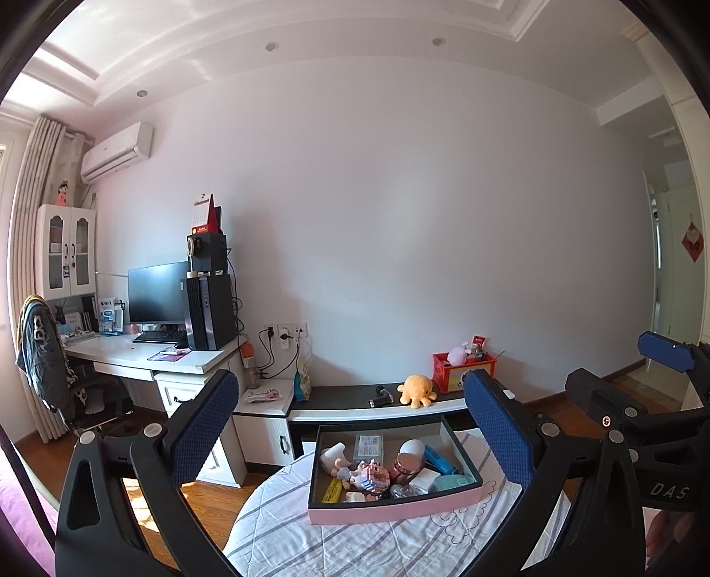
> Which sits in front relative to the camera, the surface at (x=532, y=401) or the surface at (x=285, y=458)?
The surface at (x=285, y=458)
